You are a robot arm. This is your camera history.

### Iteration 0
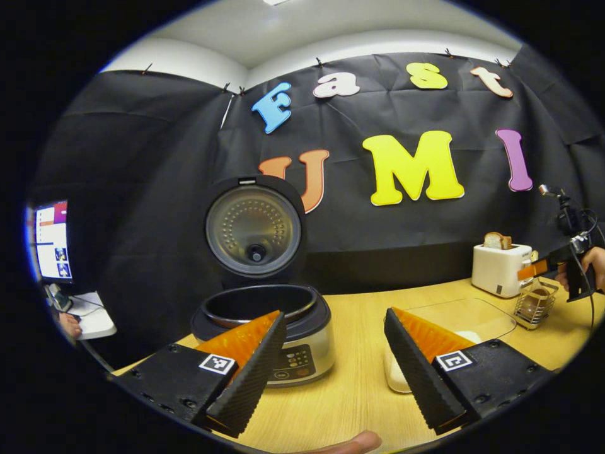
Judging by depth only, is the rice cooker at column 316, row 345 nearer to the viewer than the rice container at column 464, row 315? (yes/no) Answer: Yes
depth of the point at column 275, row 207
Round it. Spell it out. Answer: Fifteen inches

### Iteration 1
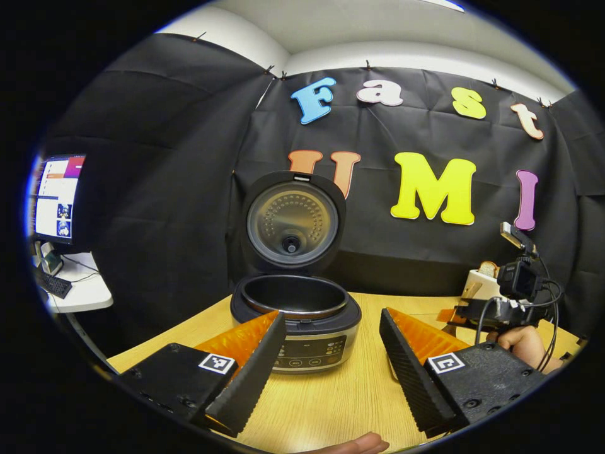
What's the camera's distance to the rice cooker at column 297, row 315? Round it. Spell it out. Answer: Ten inches
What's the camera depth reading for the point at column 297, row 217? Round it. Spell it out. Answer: Sixteen inches
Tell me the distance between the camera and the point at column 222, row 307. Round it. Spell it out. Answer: Nineteen inches
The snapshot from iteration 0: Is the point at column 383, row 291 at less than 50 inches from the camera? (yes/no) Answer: Yes
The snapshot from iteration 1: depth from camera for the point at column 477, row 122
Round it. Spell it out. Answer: Nineteen inches
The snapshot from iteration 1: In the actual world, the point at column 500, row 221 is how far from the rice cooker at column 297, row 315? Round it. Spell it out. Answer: Thirty-one inches
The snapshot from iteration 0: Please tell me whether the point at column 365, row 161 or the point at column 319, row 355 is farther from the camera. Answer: The point at column 365, row 161
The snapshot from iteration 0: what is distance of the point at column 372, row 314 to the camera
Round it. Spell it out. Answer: Eighteen inches
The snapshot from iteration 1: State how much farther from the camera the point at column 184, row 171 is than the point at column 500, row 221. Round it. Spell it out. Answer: Ten inches
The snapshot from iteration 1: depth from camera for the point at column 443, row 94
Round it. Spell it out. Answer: Twenty-one inches
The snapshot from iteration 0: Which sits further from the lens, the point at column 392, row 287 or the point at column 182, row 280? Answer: The point at column 182, row 280
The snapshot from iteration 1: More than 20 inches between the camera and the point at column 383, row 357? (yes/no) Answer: No
